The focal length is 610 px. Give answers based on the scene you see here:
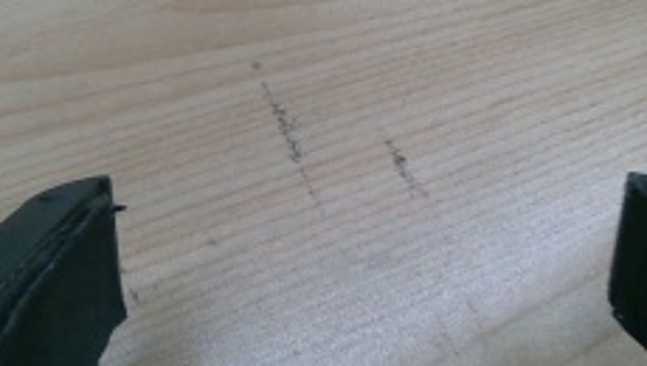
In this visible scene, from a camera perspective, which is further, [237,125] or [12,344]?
[237,125]

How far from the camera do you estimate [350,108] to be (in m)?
0.143

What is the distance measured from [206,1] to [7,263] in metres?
0.103

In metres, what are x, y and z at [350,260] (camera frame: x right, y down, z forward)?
(0.005, 0.016, 0.126)

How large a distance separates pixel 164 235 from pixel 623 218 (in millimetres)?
85

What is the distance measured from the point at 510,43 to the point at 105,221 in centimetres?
11.0

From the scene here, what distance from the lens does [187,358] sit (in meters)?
0.116

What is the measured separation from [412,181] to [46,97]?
87 mm

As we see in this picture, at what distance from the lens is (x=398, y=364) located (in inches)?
4.62

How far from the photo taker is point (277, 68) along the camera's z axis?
14.7 cm

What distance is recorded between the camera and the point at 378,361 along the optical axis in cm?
11.7

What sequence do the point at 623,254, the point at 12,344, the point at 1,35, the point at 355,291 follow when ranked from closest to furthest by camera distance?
the point at 12,344 < the point at 623,254 < the point at 355,291 < the point at 1,35

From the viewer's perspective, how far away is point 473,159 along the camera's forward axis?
0.138 meters

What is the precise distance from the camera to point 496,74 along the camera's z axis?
0.149 m

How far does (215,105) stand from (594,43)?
3.78 inches

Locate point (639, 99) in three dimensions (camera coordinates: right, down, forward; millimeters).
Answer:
(76, -20, 148)

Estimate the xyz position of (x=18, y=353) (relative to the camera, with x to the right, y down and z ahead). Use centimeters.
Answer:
(-3.4, 1.9, 6.6)

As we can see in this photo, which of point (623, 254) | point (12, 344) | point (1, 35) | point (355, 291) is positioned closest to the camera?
point (12, 344)

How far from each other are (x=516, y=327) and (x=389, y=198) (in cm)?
3.6

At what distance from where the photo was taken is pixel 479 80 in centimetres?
14.8

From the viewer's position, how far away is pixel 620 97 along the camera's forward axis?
14.8 cm

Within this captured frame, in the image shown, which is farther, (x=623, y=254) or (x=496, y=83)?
(x=496, y=83)

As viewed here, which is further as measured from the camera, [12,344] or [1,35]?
[1,35]
